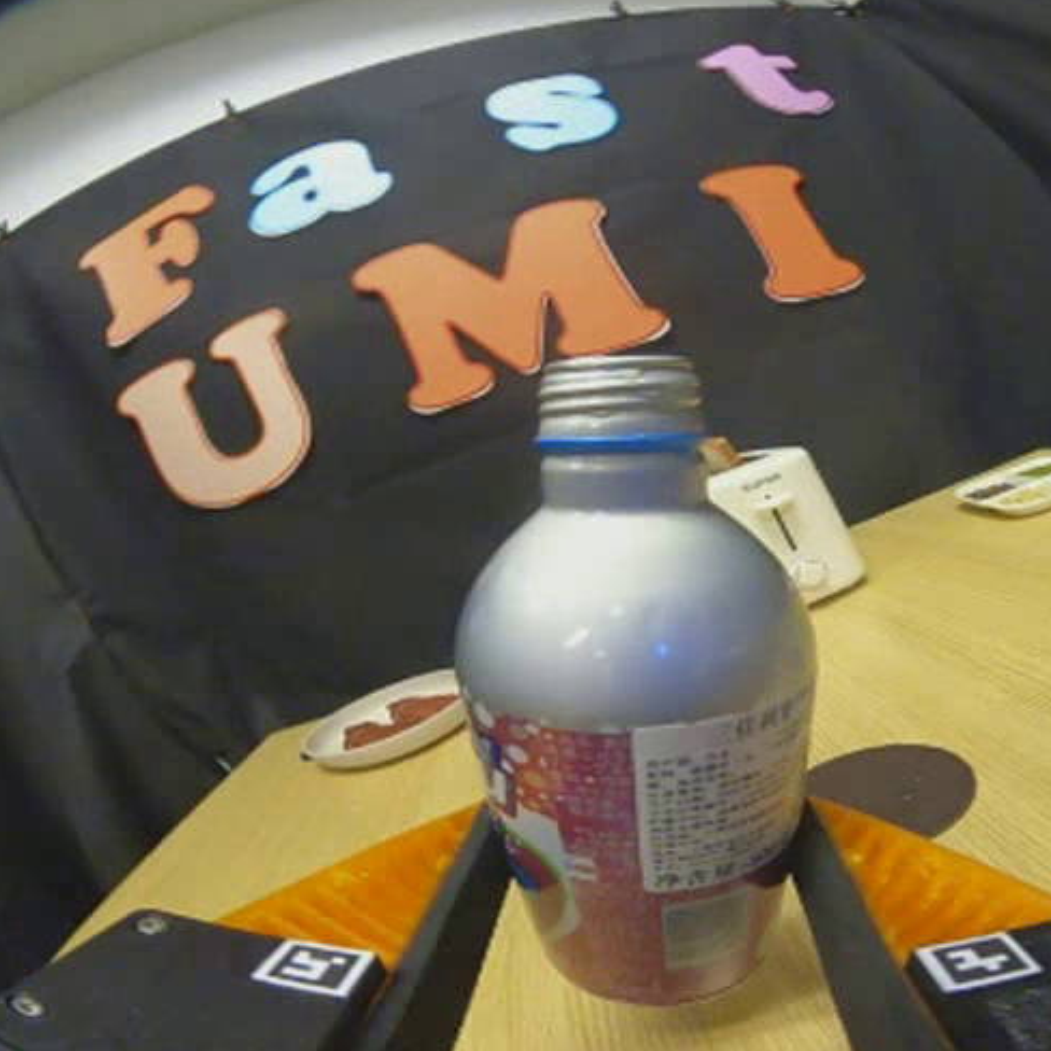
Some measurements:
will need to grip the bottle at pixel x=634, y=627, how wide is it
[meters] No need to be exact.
0.06 meters
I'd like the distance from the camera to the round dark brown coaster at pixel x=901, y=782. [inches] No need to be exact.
10 inches
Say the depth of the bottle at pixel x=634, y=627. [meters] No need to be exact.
0.10 meters
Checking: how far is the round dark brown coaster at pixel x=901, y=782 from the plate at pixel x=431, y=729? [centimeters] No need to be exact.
37 centimeters
